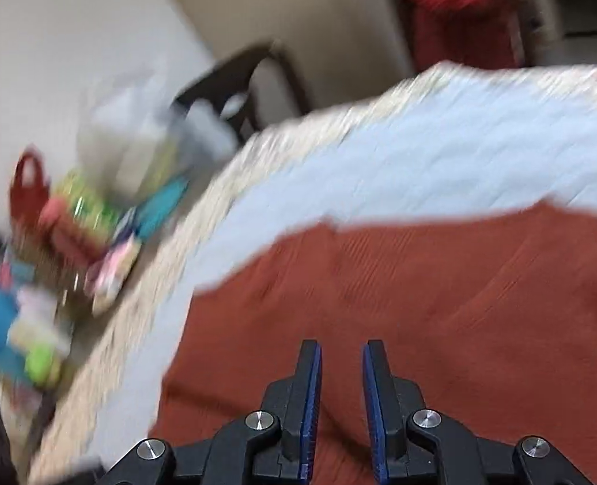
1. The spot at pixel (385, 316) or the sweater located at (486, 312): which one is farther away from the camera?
The spot at pixel (385, 316).
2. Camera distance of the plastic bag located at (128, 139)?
Approximately 772 mm.
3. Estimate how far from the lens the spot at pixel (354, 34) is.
Approximately 911 mm.
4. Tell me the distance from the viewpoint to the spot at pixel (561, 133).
Approximately 245 mm.
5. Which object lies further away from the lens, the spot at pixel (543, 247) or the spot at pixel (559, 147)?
The spot at pixel (559, 147).
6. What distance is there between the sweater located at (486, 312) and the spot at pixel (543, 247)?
Approximately 57 mm.
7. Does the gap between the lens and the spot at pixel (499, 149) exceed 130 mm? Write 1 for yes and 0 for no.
1
